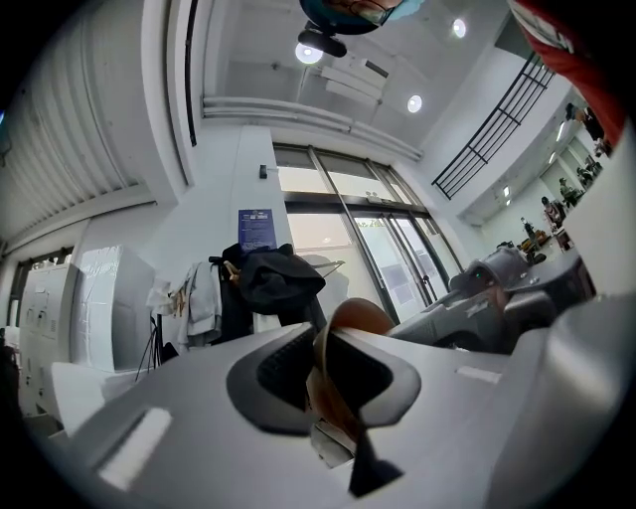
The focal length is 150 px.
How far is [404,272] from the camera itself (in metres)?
1.979

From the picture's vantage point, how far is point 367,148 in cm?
352.4

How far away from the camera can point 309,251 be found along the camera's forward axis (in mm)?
1747

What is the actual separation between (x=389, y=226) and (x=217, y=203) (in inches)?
96.78

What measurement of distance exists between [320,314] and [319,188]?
2.203 metres

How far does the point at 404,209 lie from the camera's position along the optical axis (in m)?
2.787

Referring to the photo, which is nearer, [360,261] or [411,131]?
[360,261]

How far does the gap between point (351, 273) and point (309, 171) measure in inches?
81.01

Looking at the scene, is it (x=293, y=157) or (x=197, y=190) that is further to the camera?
(x=293, y=157)

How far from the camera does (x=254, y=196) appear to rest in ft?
4.625

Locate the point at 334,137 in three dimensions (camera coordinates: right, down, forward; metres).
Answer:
(0.450, -2.777, 3.097)

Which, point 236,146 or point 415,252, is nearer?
point 236,146

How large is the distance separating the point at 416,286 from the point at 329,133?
3708mm

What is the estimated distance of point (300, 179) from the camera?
2.384 meters

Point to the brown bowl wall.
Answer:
(354, 320)

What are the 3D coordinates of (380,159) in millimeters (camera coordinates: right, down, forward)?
(1955, -2814, 3920)

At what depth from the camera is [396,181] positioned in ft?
12.595

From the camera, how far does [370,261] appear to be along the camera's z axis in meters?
1.787
